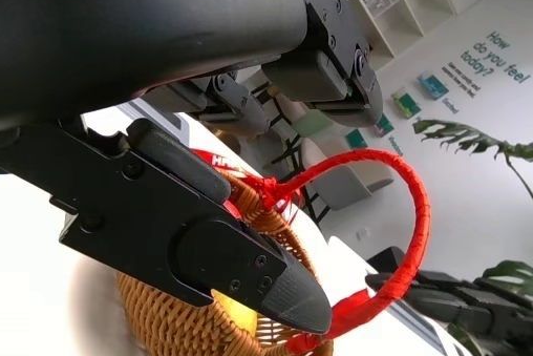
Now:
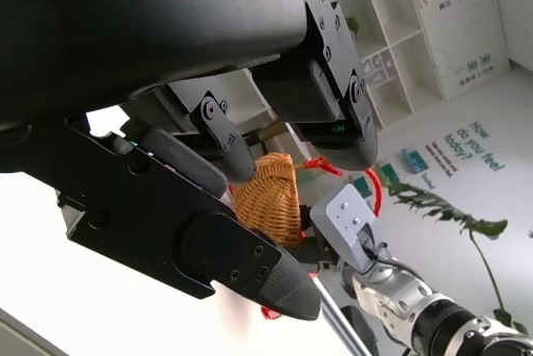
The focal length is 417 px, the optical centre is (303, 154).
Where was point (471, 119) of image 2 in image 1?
[487, 30]
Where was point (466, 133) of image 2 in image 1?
[483, 47]
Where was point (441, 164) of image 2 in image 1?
[461, 85]
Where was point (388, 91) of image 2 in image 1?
[394, 16]
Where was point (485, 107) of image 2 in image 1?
[500, 14]
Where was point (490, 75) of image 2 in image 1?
out of view
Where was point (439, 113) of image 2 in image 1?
[451, 30]
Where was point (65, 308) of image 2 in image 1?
out of view
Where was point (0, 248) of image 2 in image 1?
out of view
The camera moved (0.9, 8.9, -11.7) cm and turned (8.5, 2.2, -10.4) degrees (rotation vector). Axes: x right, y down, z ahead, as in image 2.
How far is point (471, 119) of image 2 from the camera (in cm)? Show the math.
Same point in image 1: (487, 30)
Lens distortion: small
Without the rotation = (487, 30) rotated by (-8.5, -2.2, 10.4) degrees = (477, 128)
Disparity in y = 128 - 119 = 9 px, too small to triangulate
Estimated depth ≈ 393.0 cm
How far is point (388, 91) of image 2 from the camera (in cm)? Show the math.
Same point in image 1: (394, 16)
Lens distortion: small
Without the rotation = (394, 16) rotated by (-8.5, -2.2, 10.4) degrees = (392, 99)
Disparity in y = 99 - 91 = 8 px, too small to triangulate
Estimated depth ≈ 434.5 cm
